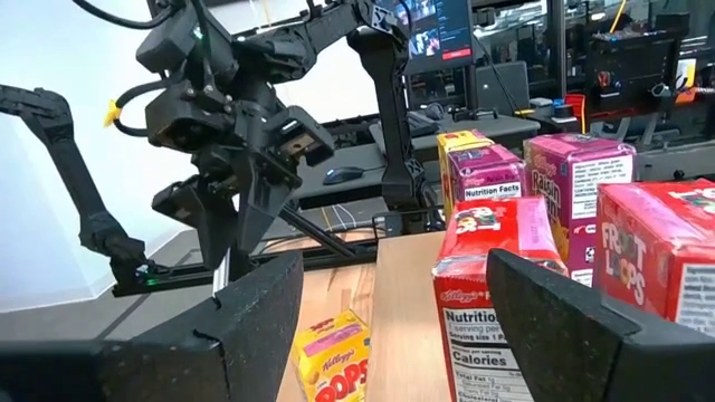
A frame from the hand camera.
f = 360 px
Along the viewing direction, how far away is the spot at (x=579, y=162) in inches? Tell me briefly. Depth: 9.0 in.
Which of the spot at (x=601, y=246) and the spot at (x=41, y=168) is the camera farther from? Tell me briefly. My answer is the spot at (x=41, y=168).
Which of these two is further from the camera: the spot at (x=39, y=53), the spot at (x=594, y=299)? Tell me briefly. The spot at (x=39, y=53) is further away.
